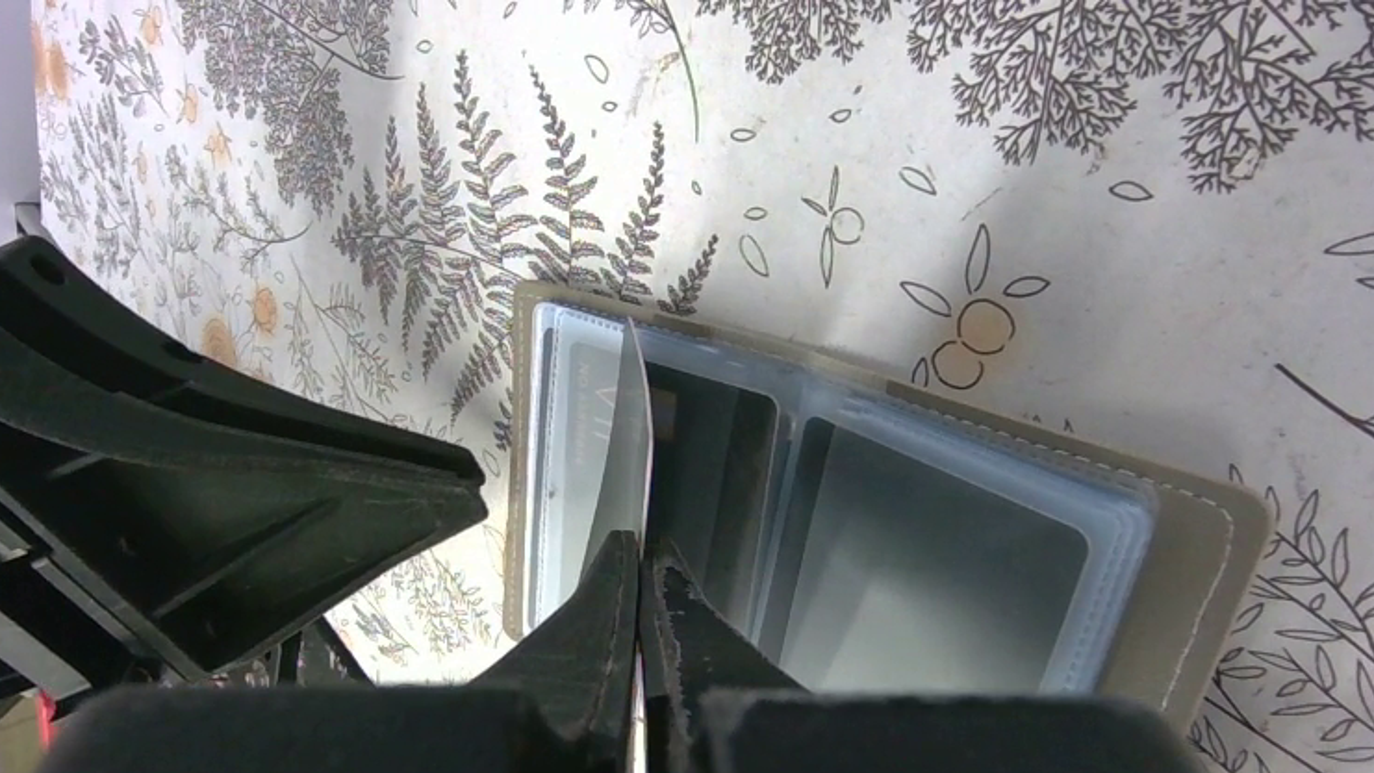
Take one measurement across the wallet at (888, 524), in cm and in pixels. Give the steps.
Physical size: about 15.6 cm
Edge pixels: (517, 458), (1245, 588)
Size in the image = sqrt((1245 - 517)^2 + (588 - 458)^2) = 740 px
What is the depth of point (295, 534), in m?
0.194
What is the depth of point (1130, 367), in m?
0.121
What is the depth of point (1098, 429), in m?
0.126
